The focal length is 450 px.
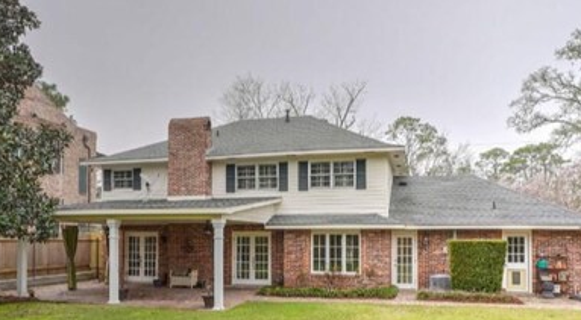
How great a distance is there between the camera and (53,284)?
1745 cm

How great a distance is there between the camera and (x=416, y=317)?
10095 mm

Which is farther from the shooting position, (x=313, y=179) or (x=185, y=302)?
(x=313, y=179)

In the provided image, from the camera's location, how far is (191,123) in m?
16.5

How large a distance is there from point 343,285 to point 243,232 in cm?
414

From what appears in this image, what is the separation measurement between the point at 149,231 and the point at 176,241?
4.45 ft

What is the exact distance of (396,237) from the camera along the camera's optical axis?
48.9ft

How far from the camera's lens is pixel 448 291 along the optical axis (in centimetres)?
1314

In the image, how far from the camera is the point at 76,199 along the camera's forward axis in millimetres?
28516

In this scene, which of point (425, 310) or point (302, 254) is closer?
point (425, 310)

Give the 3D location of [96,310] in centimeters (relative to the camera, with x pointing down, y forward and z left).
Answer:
(397, 1169, 508)

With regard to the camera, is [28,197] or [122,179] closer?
[28,197]

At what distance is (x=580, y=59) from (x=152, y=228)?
24.3m

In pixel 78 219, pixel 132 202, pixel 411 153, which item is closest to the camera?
pixel 78 219

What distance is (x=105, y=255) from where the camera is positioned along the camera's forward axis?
1916cm

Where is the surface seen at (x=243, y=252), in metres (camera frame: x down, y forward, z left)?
(3.43, 16.28, 1.71)

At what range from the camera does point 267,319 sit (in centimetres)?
1009

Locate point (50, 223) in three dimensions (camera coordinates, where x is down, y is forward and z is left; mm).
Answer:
(1898, 13237, 6977)

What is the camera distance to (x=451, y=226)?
1400cm

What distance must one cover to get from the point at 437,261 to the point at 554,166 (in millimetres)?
26130

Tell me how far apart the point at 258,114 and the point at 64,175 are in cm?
1300

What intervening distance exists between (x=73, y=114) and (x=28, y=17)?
2829cm

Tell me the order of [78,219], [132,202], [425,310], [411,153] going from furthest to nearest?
[411,153], [132,202], [78,219], [425,310]
